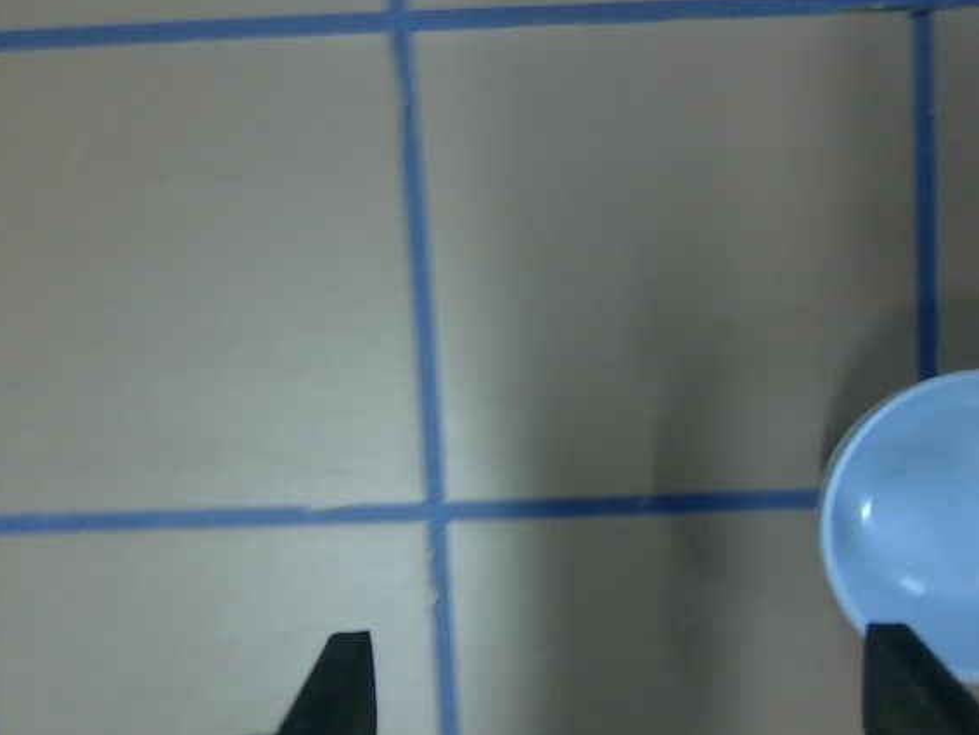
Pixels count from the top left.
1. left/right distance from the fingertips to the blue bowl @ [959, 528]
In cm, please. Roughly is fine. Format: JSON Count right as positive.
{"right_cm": 18}
